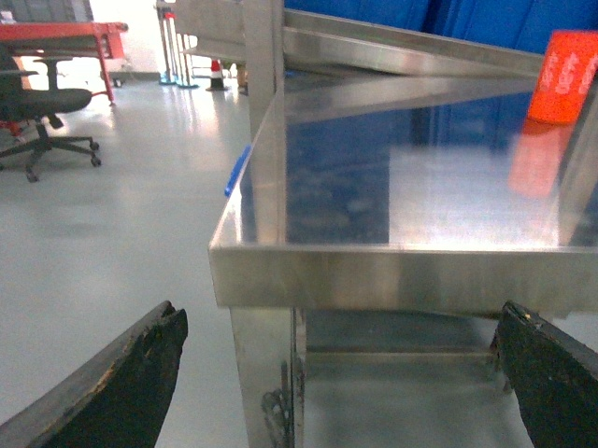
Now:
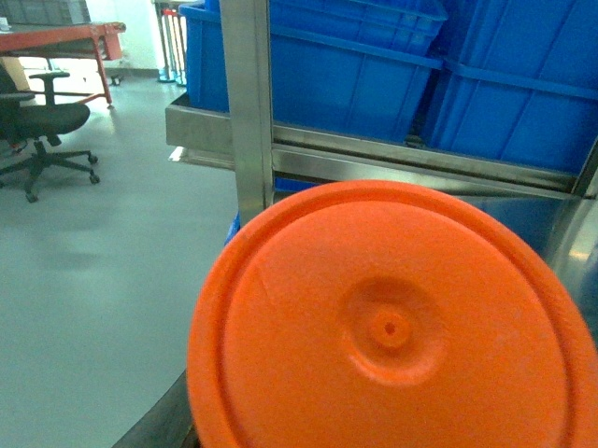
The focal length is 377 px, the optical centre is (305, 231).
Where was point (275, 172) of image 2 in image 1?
[286, 57]
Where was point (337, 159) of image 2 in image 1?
[350, 40]
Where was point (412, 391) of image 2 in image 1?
out of view
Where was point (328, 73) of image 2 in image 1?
out of view
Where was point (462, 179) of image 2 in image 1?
[477, 65]
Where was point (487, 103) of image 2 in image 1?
out of view
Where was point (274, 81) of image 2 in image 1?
out of view
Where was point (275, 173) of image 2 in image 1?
[286, 59]
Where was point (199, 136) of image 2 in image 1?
[209, 22]
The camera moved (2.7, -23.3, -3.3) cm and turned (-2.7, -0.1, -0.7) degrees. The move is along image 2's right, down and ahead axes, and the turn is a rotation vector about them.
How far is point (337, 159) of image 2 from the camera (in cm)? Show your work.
Match in image 1: (350, 40)
Lens distortion: small
Corrected for the turn = (350, 40) rotated by (2.7, 0.1, 0.7) degrees = (354, 18)
Parallax in y = 18 - 159 = -141 px
Pixels from centre = 18 - 231 = -213 px
Depth = (focal length * move down - pixels from centre * move ahead) / parallax = (377 * (-23.3) - (-213) * (-3.3)) / (-141) = (-8784.1 - 702.9) / (-141) = -9487 / (-141) = 67.3 cm
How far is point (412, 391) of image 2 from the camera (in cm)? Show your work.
Match in image 1: out of view, so can't triangulate
Estimated depth ~ 7.0 cm
